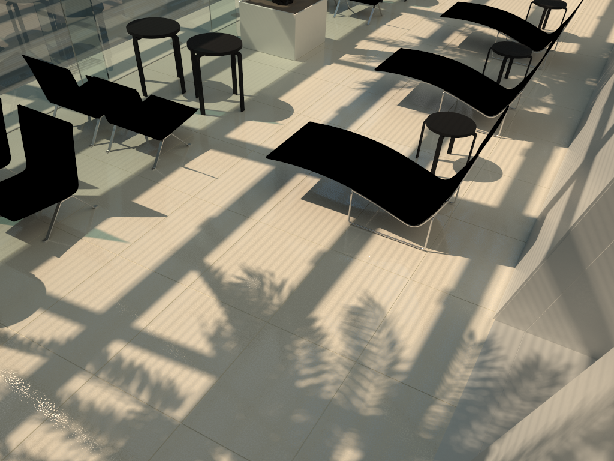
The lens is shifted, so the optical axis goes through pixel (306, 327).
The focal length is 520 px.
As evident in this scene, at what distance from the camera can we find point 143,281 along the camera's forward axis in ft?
15.2

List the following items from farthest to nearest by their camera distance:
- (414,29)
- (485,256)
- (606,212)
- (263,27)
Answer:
(414,29), (263,27), (485,256), (606,212)

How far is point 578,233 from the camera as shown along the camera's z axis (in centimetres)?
364

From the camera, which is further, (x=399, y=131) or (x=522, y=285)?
(x=399, y=131)

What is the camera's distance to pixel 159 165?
19.5ft

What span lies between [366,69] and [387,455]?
653cm

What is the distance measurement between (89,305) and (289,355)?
1.77 metres

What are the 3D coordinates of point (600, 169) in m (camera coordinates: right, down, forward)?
(2.16, -1.16, 3.84)

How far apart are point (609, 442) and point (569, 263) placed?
8.83 ft

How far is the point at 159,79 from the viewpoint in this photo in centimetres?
747

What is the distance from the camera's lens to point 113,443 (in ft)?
11.6

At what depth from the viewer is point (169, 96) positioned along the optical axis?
23.4 ft

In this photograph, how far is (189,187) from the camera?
565 cm

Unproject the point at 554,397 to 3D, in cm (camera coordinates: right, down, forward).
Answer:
(97, 27, 206)

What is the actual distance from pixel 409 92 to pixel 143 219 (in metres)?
4.48

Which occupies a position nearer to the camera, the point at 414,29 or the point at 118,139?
the point at 118,139

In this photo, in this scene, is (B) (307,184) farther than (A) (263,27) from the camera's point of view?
No

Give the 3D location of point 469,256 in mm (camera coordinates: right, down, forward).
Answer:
(1570, -687, 5041)

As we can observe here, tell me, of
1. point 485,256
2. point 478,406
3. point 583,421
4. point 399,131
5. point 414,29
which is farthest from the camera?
point 414,29

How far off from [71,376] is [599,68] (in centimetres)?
905

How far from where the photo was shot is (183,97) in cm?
711

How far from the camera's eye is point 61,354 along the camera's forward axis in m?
4.04

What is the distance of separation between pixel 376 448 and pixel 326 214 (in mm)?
2718
